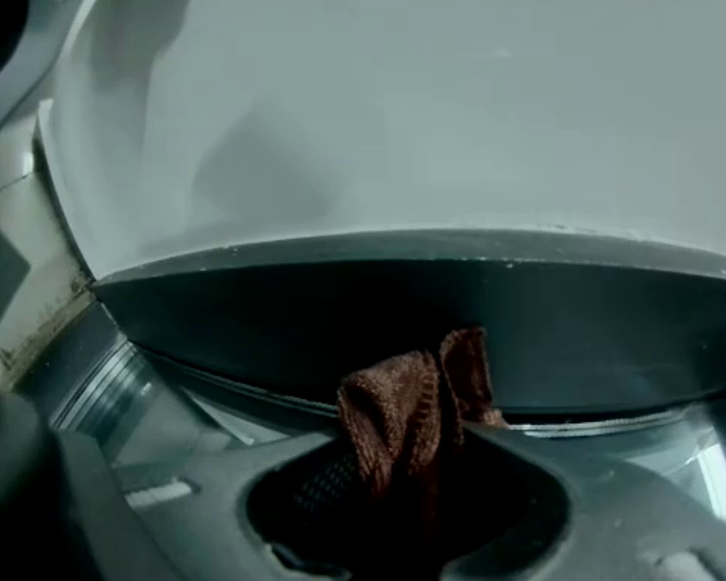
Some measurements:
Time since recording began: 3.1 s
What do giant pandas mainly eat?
Bamboo
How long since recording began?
3.1 seconds
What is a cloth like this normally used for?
Wiping or drying things
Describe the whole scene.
A brown textured cloth is bunched up at the gripper, near the bottom of the view. Behind it is a large pale, smooth surface with a curved edge and a dark band beneath. The picture has a dim, greenish-grey tint.
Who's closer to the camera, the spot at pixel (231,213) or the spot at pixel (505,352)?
Looks like the spot at pixel (505,352).
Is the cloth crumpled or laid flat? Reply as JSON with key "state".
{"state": "crumpled"}
